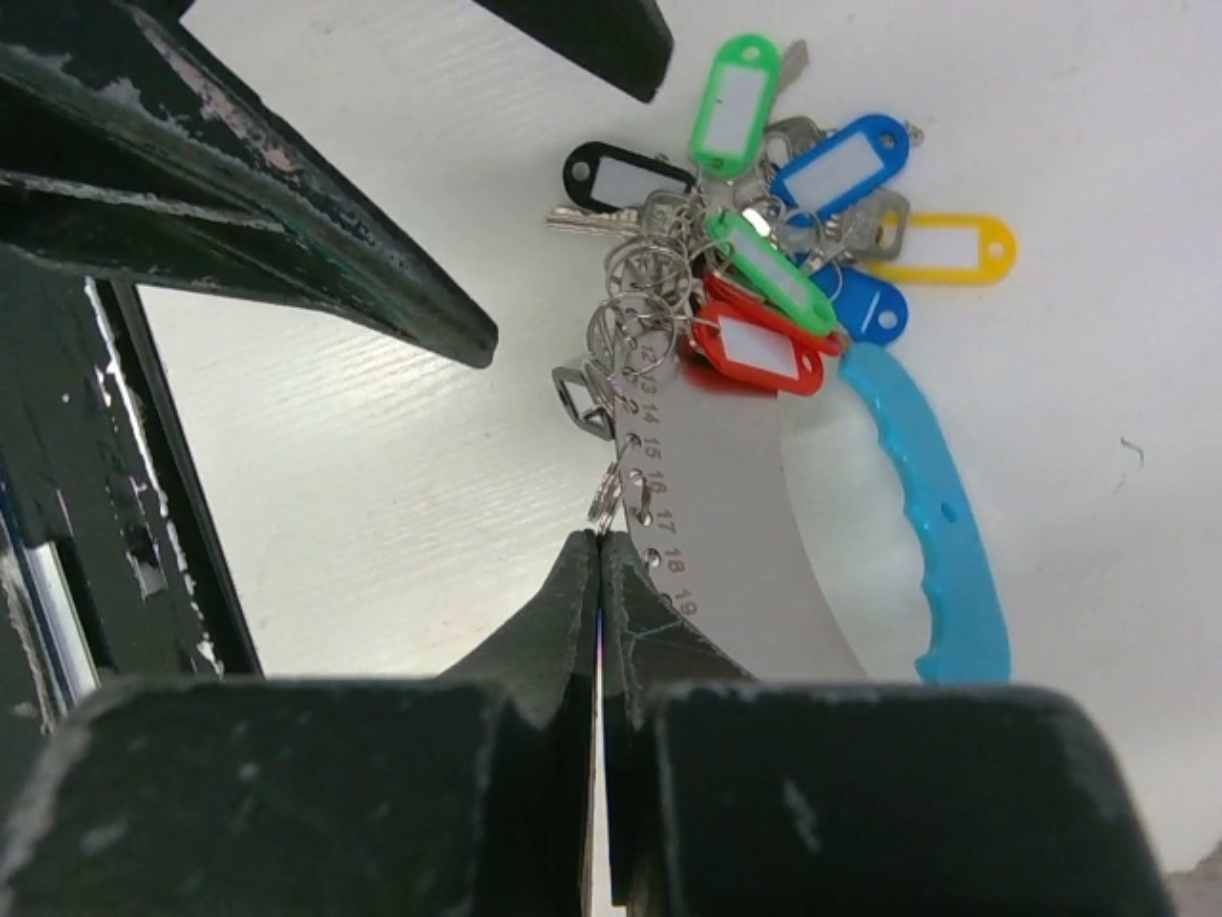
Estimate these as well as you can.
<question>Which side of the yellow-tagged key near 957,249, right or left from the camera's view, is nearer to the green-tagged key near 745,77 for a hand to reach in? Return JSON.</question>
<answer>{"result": "left"}</answer>
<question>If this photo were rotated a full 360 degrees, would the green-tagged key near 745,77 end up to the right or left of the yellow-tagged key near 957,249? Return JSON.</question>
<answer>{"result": "left"}</answer>
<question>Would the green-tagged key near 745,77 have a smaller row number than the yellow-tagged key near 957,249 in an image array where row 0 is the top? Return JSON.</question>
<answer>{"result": "yes"}</answer>
